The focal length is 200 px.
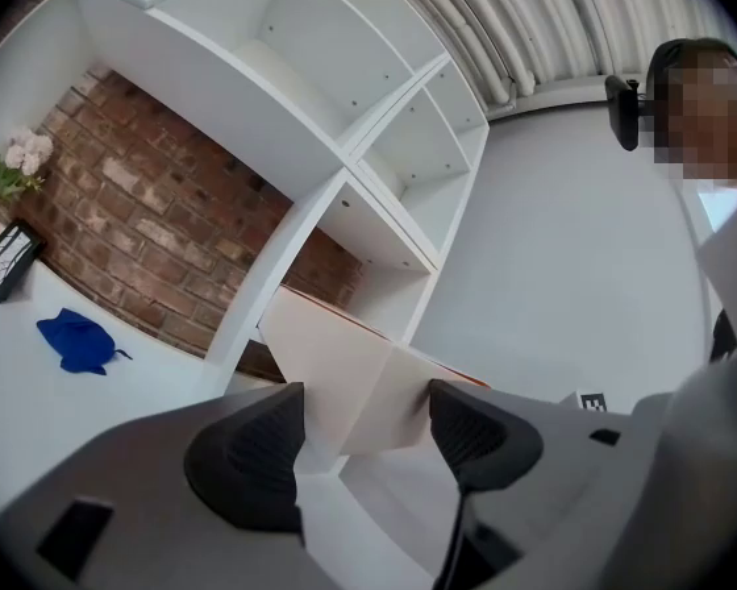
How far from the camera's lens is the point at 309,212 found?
0.232 meters

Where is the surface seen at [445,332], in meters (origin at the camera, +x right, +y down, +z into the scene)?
(0.273, 0.134, 0.675)

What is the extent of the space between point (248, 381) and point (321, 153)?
0.500 meters

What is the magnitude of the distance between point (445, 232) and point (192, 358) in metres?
0.621

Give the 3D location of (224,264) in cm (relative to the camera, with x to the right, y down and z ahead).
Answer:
(-34.8, -7.3, 41.6)

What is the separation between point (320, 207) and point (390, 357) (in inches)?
8.70

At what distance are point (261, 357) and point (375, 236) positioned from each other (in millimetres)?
449

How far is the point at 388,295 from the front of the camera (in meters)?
0.454

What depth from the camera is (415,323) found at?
392 millimetres

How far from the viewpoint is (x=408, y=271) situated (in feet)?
1.449

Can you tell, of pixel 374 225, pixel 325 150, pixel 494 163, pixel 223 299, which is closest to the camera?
pixel 325 150

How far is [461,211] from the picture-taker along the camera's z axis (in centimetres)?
44.2

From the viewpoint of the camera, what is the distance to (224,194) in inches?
15.10

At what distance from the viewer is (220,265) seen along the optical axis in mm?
411

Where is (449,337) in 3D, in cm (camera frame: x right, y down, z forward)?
(28.0, 15.0, 65.6)

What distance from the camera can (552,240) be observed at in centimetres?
52.7

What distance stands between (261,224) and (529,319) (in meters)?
0.798

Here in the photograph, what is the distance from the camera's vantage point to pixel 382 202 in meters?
0.292

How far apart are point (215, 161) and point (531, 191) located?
1108 millimetres

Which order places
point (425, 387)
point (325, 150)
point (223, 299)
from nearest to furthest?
point (425, 387), point (325, 150), point (223, 299)

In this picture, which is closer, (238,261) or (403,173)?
(238,261)

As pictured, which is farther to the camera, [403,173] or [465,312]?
[465,312]
